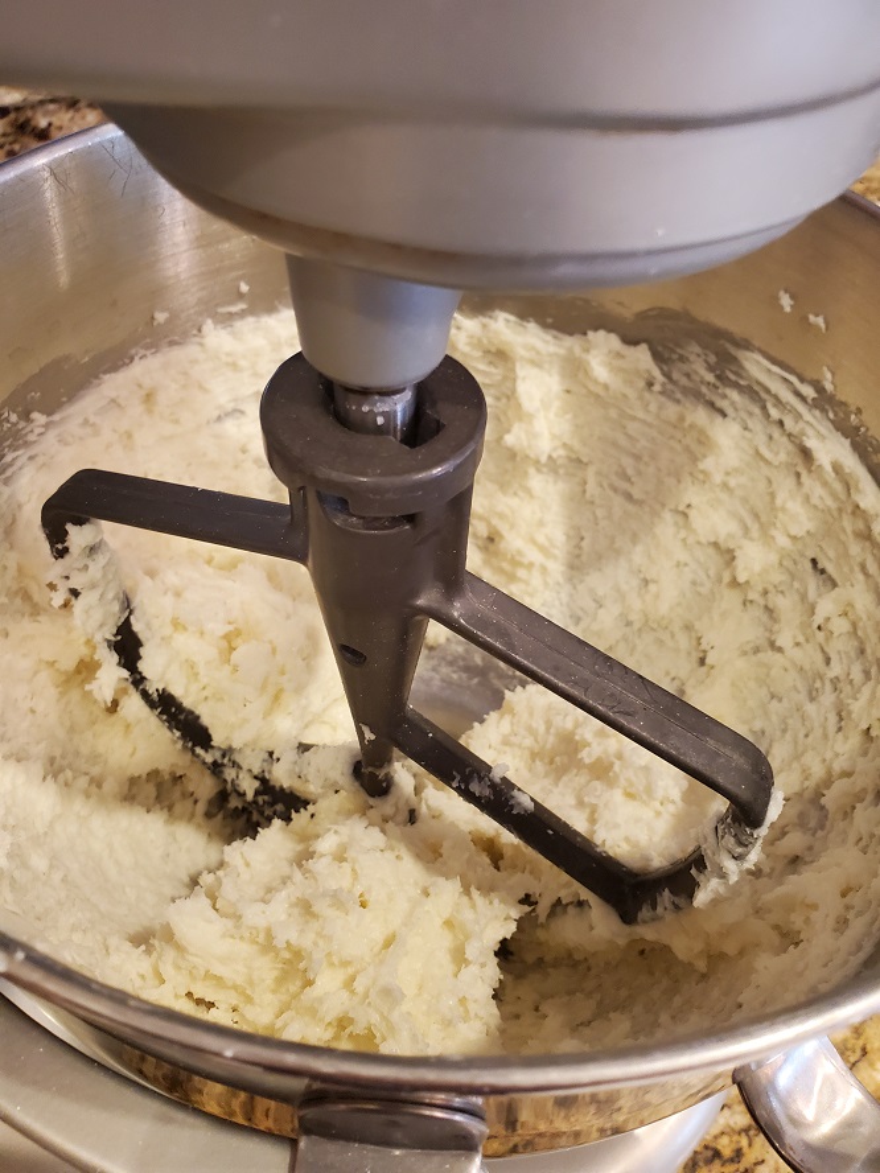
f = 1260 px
How far away from the viewer does the metal shaft sit in cm?
Maybe 19.4 cm.
From where the camera is, is the flat beater attachment the more distant one compared to the spot at column 111, row 225?
No
distance from camera to the spot at column 393, row 153 in cm?
Its depth is about 13.4 cm.
How far into the scene is the spot at column 826, row 432, counting from the camera in cm?
28.2 cm or so.
Looking at this photo, what's the depth of the spot at column 338, row 997 in cm?
That's 25.5 cm.
The spot at column 111, row 225 is how far from the metal shaft located at column 378, row 410 in cm?
Roughly 11.6 cm in a straight line.
